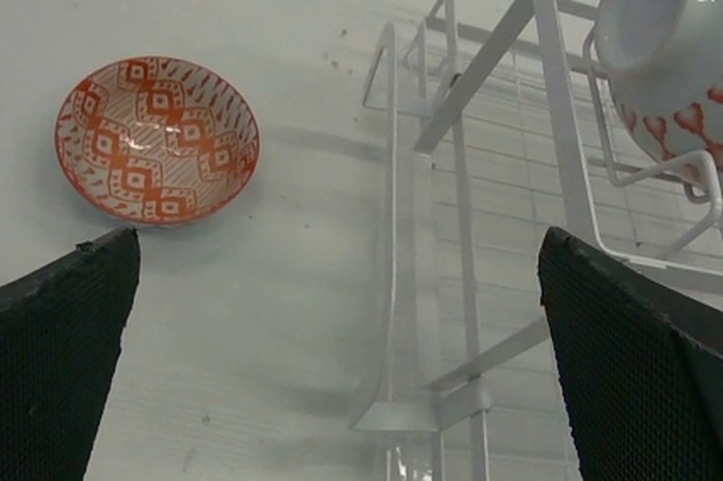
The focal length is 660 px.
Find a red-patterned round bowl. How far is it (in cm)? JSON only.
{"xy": [156, 134], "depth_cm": 44.2}
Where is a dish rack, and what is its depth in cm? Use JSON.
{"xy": [505, 143], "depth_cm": 55.1}
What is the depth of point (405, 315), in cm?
44.3
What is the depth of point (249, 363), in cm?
39.8
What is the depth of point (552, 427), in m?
0.43
